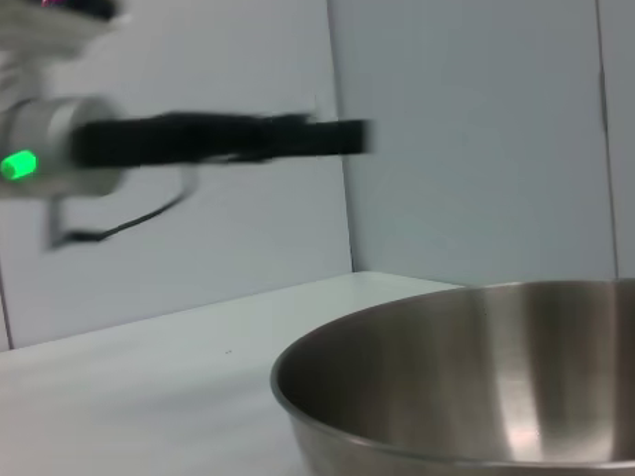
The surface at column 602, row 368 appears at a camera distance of 0.390m.
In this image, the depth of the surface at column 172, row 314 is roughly 0.899m.
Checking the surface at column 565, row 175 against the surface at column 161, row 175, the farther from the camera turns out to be the surface at column 161, row 175.
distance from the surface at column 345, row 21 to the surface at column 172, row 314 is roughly 0.385m
